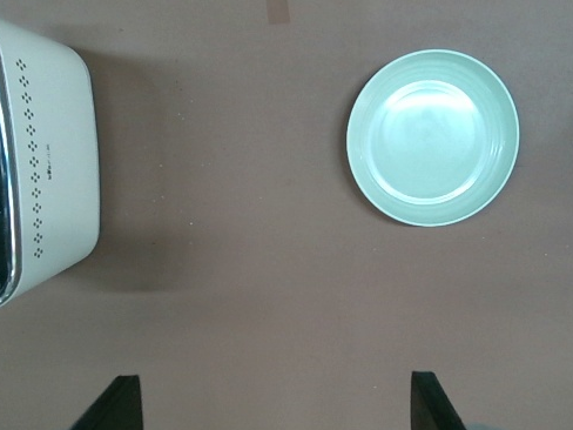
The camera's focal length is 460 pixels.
Right or left: which way to slide the gripper toward the toaster?

left

if the hand moves 11 cm straight ahead, does it still fall short of the toaster

Yes.

Homework: in the wrist camera image, how far above or below the gripper axis is the toaster in centimetres? Number only. Positive means down.

-9.8

